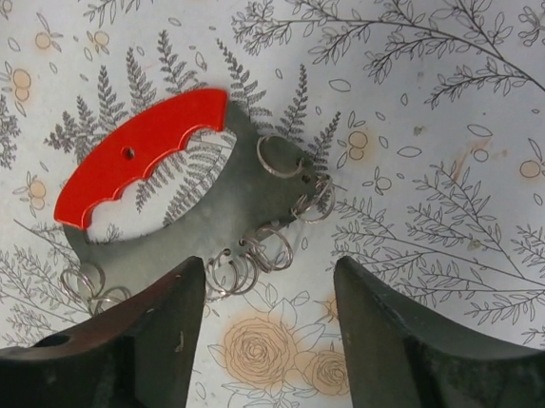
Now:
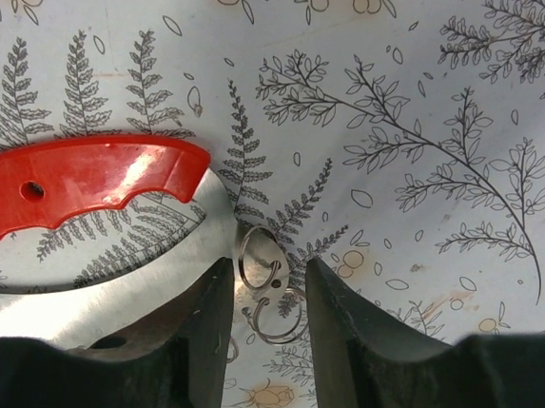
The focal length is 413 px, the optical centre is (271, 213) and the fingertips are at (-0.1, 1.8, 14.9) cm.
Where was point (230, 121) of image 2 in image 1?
[226, 65]
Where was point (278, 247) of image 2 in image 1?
[294, 148]
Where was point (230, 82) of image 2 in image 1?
[217, 40]
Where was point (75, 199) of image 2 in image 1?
[152, 152]
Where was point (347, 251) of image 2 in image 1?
[349, 134]
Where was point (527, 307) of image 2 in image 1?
out of view
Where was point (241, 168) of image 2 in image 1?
[244, 95]
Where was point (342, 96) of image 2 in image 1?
[291, 17]
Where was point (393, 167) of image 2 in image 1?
[352, 51]
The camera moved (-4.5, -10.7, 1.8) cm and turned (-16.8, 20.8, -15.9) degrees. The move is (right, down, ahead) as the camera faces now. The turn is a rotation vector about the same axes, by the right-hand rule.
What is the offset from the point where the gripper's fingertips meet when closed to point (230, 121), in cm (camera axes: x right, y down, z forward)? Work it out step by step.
In image 1: (226, 65)
Lens distortion: small
Without the rotation = (226, 65) rotated by (16.8, -20.8, 15.9) degrees = (115, -153)
Shift in y = -153 - 121 = -274 px
Pixels from centre = -153 - 213 = -366 px
Depth = (focal length * move down - pixels from centre * move ahead) / shift = (413 * (-10.7) - (-366) * 1.8) / (-274) = (-4419.1 - (-658.8)) / (-274) = -3760.3 / (-274) = 13.7 cm
Right of the camera = (x - centre x) * depth / focal length = (230 - 271) * 13.7 / 413 = -1.4 cm
Down from the camera = (y - centre y) * depth / focal length = (121 - 213) * 13.7 / 413 = -3.1 cm
From the fingertips = (right, down, depth) - fingertips = (-1.4, -3.1, 13.7) - (-0.1, 1.8, 14.9) = (-1.3, -4.9, -1.2) cm
Would closing now pinch that exact spot? no
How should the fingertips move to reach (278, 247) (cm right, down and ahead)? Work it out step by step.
In image 1: (294, 148)
Lens distortion: small
Without the rotation = (294, 148) rotated by (16.8, -20.8, 15.9) degrees = (174, -4)
Shift in y = -4 - 247 = -251 px
Pixels from centre = -4 - 213 = -217 px
Depth = (focal length * move down - pixels from centre * move ahead) / shift = (413 * (-10.7) - (-217) * 1.8) / (-251) = (-4419.1 - (-390.6)) / (-251) = -4028.5 / (-251) = 16.0 cm
Right of the camera = (x - centre x) * depth / focal length = (278 - 271) * 16.0 / 413 = 0.3 cm
Down from the camera = (y - centre y) * depth / focal length = (247 - 213) * 16.0 / 413 = 1.3 cm
From the fingertips = (right, down, depth) - fingertips = (0.3, 1.3, 16.0) - (-0.1, 1.8, 14.9) = (0.4, -0.5, 1.1) cm
Would closing now pinch that exact spot? maybe
